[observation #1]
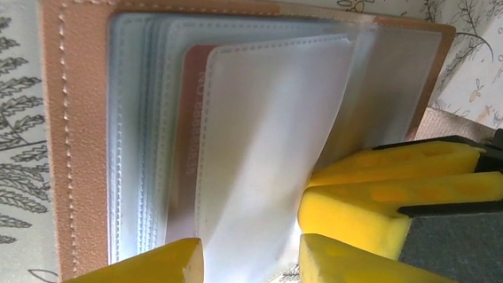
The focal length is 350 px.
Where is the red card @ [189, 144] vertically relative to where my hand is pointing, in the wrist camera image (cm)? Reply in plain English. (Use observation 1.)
The red card @ [189, 144] is 2.7 cm up.

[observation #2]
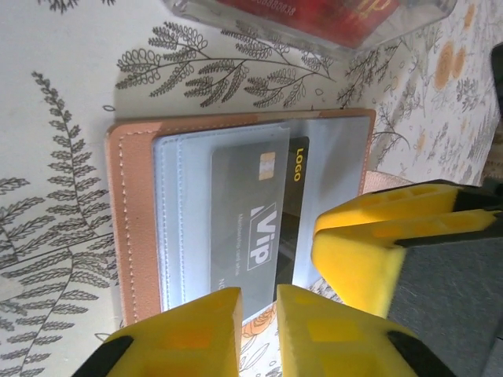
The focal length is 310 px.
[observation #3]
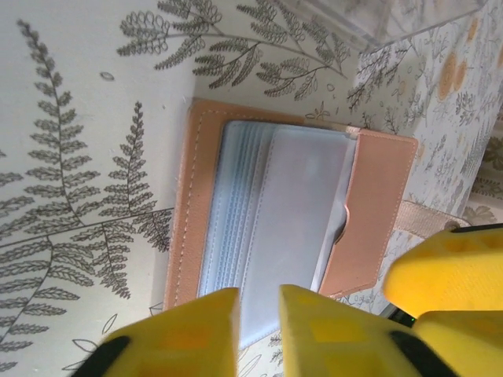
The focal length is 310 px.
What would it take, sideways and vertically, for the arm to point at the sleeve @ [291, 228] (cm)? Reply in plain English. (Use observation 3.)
Adjust 1.3 cm to the right and 0.2 cm up.

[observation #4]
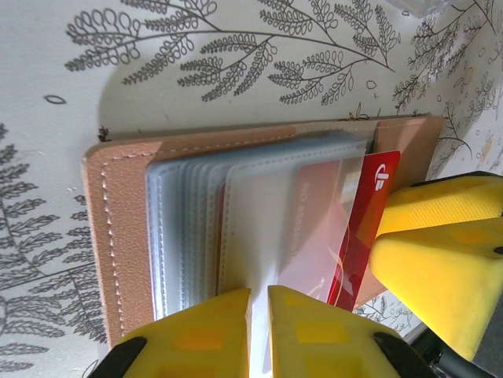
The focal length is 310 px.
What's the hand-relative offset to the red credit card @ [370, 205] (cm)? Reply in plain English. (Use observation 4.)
Move the gripper 4.2 cm to the right, 1.6 cm up and 3.3 cm forward.

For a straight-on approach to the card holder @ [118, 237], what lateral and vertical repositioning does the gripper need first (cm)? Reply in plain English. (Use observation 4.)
About 3.5 cm to the left and 2.9 cm up.

